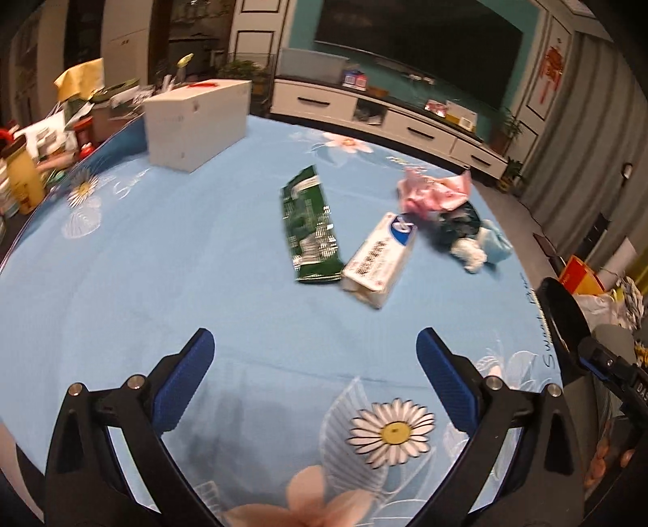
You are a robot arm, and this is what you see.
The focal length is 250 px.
Can you see whether the table at (x=162, y=260) or the white wad at (x=470, y=252) is farther from the camera? Tell me briefly.
The white wad is farther.
I need the actual distance from the pale blue wad at (x=496, y=243) to the white carton at (x=380, y=262), not the on-screen one. [inches] Tell me briefly.
It's about 7.9 inches.
Set the gripper width for the green wrapper at (x=311, y=225): how wide is it (inches)? Tell me briefly.
Looks like 2.1 inches.
